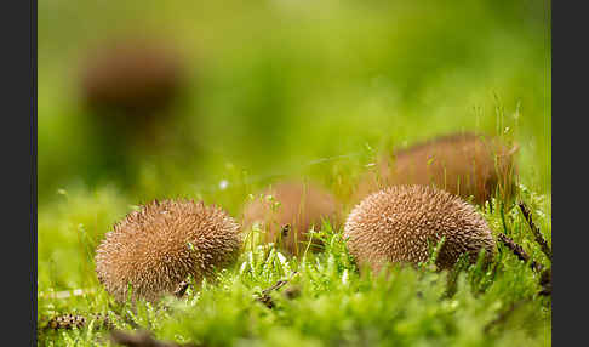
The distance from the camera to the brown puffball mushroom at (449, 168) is 22.0 cm.
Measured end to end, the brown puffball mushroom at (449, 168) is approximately 4.0 cm.
